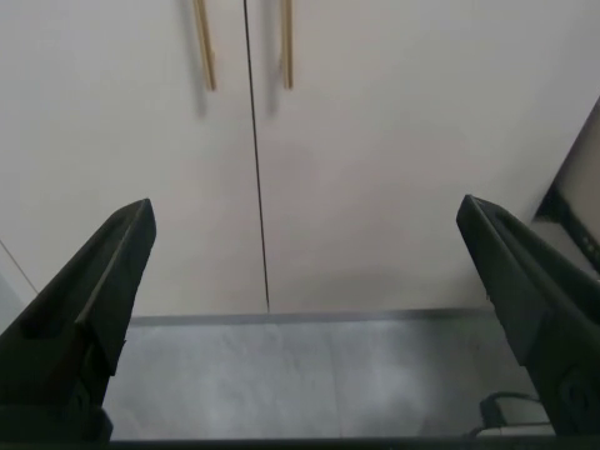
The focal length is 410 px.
So how far away from us is the point at [133, 143] in this picture?
A) 0.301 meters B) 0.743 meters C) 1.167 meters D) 0.473 meters
D) 0.473 meters
Estimate the distance between the camera and the point at [230, 319].
A) 0.829 meters B) 2.413 meters C) 4.118 meters D) 1.415 meters
A) 0.829 meters
How far away from the viewer does the point at [228, 331] sit?
A) 0.825 meters B) 1.615 meters
A) 0.825 meters
Camera distance of the point at [148, 404]?
A) 5.177 meters B) 2.672 meters C) 0.712 meters D) 1.379 meters
C) 0.712 meters
How far away from the viewer does the point at [338, 298] sit?
A) 0.391 meters B) 0.725 meters C) 0.113 meters D) 0.210 meters
B) 0.725 meters
If I drew a straight line from the point at [338, 298] to the point at [404, 379], how long would it be?
A) 0.210 meters B) 0.431 meters C) 0.102 meters
A) 0.210 meters
Taking depth into account, what's the distance between the point at [230, 319] and the point at [228, 331]?
A) 0.012 meters B) 0.026 meters
B) 0.026 meters
